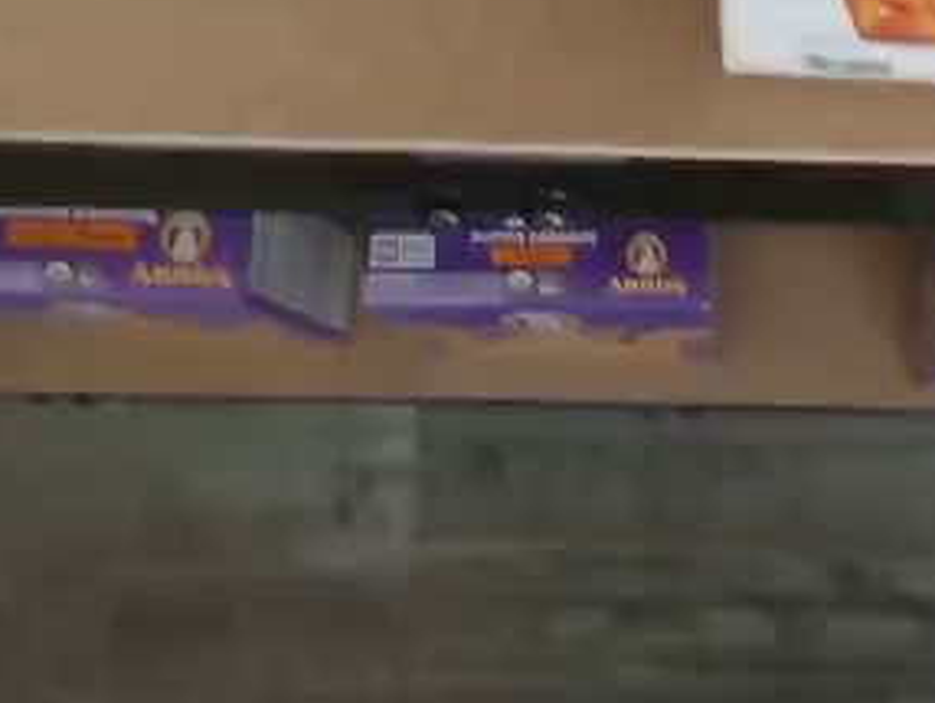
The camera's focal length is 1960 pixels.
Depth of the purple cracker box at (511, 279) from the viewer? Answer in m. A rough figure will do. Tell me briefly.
0.78 meters or so.
